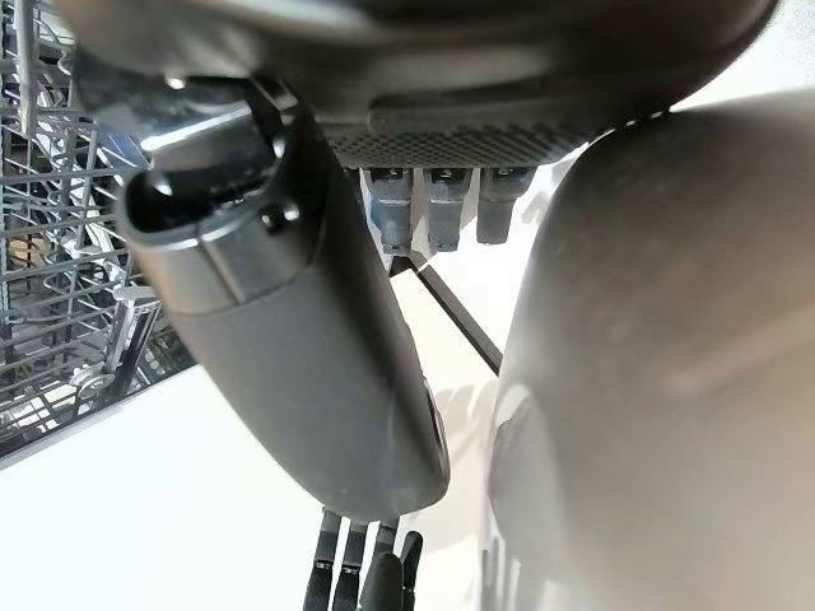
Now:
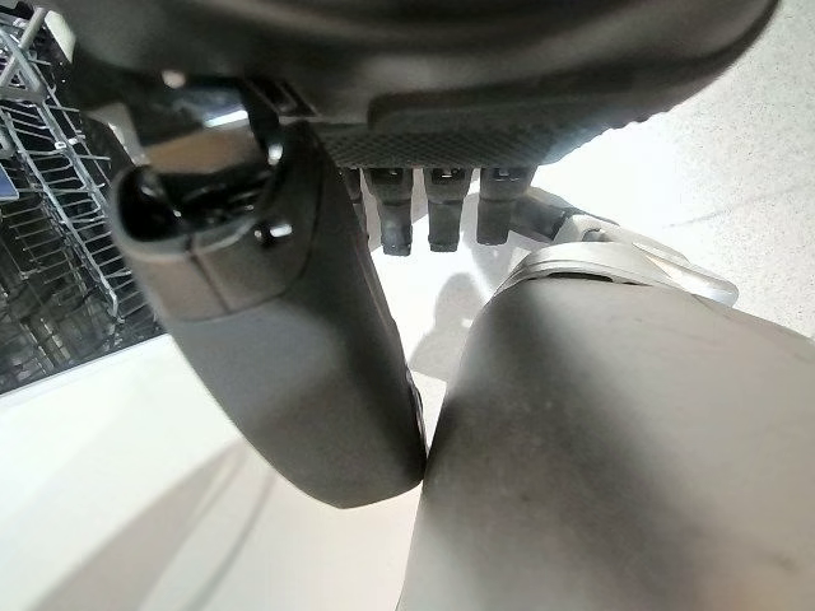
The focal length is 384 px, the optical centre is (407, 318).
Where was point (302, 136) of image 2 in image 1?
on the gripper
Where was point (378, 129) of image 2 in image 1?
on the gripper
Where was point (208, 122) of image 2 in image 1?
moved
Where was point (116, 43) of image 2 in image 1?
on the gripper
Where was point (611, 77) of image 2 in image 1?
on the gripper
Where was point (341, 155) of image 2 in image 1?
on the gripper
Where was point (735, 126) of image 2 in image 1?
out of view
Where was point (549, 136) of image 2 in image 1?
on the gripper
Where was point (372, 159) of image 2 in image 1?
on the gripper
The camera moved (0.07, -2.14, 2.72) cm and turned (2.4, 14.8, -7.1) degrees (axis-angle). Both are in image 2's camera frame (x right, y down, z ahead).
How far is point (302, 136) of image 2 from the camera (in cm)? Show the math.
Match in image 1: it moves with the camera, so can't triangulate
Depth ≈ 5.2 cm
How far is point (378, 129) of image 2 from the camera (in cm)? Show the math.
Match in image 1: it moves with the camera, so can't triangulate
Depth ≈ 6.3 cm
